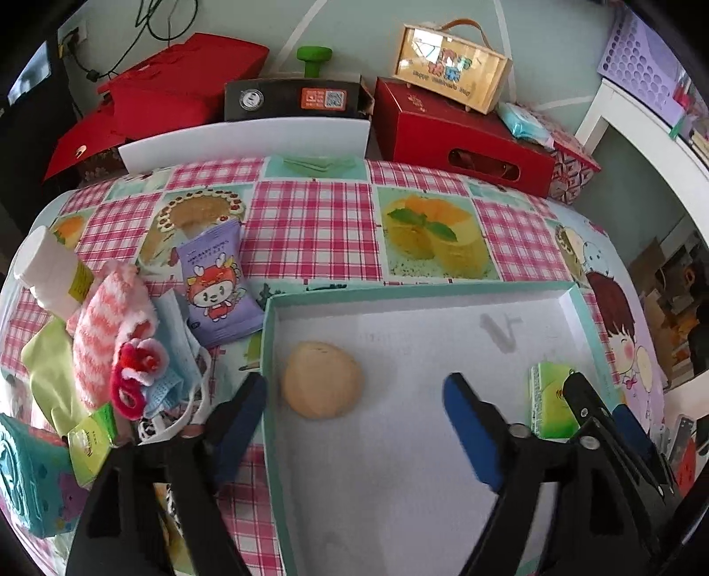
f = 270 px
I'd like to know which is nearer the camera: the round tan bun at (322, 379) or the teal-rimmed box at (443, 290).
Looks like the round tan bun.
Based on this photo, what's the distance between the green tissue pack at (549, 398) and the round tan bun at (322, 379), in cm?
They're about 16.6 centimeters apart.
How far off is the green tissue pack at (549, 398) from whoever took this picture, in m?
Around 0.155 meters.
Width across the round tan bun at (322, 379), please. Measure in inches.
Maybe 1.9 inches.
